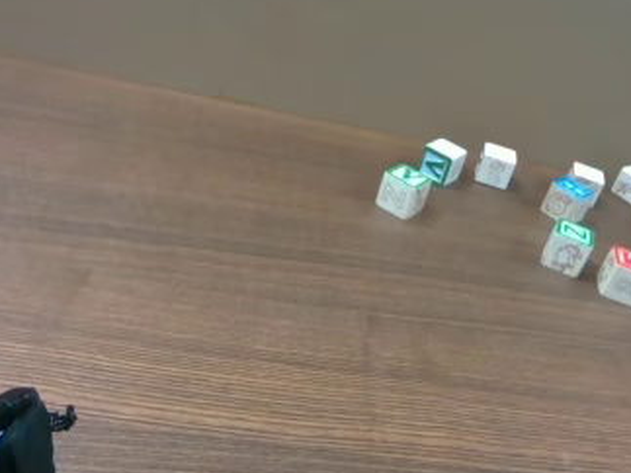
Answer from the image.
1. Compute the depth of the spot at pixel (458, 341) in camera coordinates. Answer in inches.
15.4 inches
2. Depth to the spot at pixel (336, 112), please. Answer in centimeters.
62.3 centimeters
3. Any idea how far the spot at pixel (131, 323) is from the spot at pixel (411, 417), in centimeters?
15.6 centimeters
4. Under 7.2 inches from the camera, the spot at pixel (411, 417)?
No
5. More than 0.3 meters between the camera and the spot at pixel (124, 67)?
Yes
